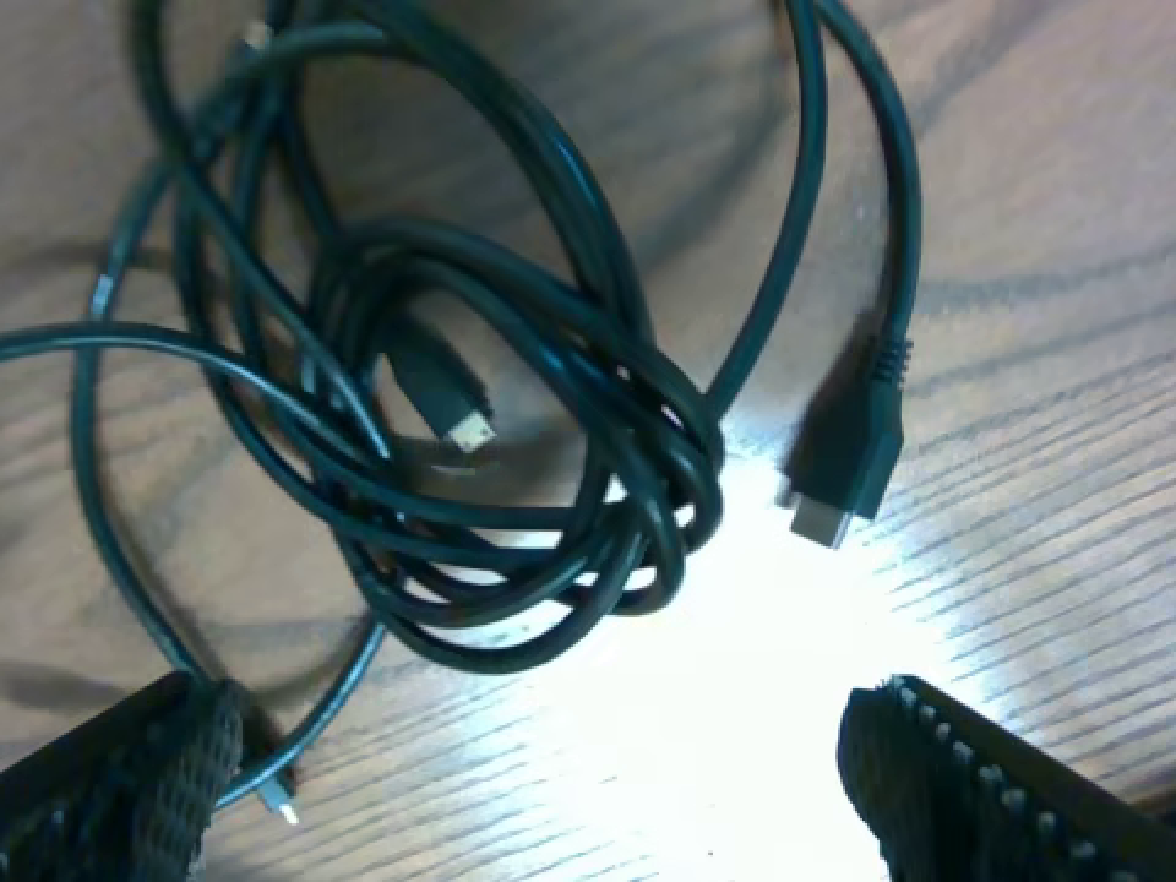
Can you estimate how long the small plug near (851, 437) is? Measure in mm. 51
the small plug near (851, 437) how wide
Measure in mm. 24
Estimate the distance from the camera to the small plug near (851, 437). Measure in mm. 188
